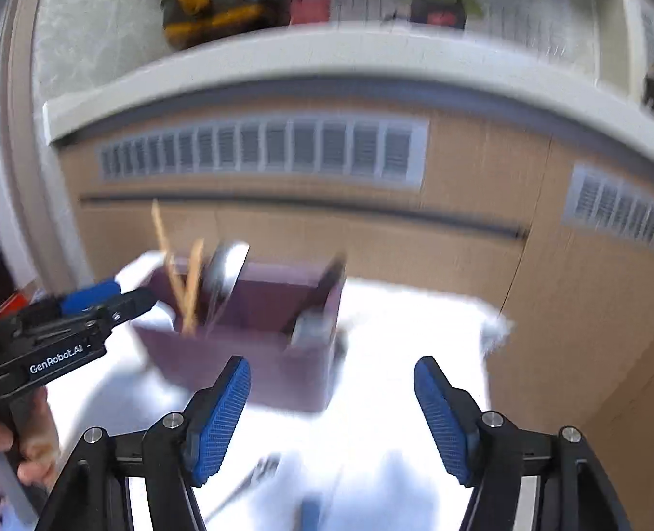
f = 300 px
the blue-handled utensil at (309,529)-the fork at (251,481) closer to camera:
blue-handled utensil
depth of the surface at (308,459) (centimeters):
21
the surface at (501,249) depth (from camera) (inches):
13
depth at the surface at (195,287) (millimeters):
257
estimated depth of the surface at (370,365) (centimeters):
30
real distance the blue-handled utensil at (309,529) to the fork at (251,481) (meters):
0.06
